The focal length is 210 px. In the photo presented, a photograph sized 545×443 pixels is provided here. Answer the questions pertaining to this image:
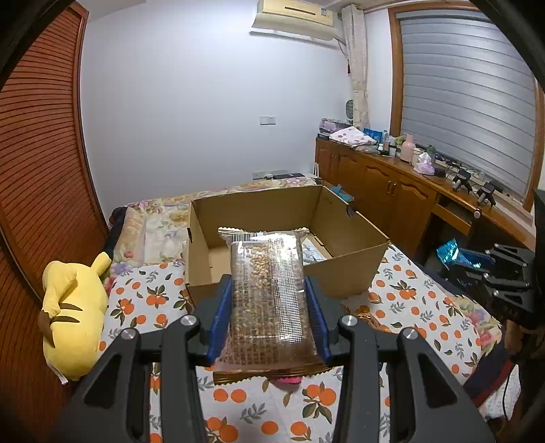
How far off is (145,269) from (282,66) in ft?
7.21

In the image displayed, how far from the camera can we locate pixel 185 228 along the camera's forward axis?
105.0cm

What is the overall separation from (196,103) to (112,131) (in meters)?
0.87

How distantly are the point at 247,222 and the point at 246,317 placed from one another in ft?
1.23

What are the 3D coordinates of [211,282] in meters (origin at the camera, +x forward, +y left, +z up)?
(0.379, 0.113, -0.106)

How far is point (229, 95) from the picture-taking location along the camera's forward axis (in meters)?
1.70

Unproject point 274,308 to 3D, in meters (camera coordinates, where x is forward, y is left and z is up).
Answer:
(0.105, -0.001, -0.043)

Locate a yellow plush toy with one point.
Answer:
(72, 306)

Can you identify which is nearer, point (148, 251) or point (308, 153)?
point (148, 251)

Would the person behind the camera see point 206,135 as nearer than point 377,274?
No

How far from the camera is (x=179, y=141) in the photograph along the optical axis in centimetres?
176.5

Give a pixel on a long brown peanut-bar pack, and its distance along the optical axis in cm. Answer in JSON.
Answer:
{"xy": [268, 293], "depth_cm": 10.9}

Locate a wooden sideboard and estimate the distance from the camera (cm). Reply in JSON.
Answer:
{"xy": [391, 190], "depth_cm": 140.8}

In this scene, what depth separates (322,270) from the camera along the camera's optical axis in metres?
0.27

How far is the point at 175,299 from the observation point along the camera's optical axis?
344 mm

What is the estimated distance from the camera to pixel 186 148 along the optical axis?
1826mm

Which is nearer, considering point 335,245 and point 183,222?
point 335,245

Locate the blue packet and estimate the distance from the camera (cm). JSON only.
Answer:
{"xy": [449, 250], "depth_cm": 17.2}

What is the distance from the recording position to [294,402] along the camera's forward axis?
19.9 cm

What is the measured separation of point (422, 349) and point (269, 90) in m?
2.25

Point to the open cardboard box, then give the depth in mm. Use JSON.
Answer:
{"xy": [354, 265], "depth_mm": 295}

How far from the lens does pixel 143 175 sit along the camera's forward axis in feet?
5.83
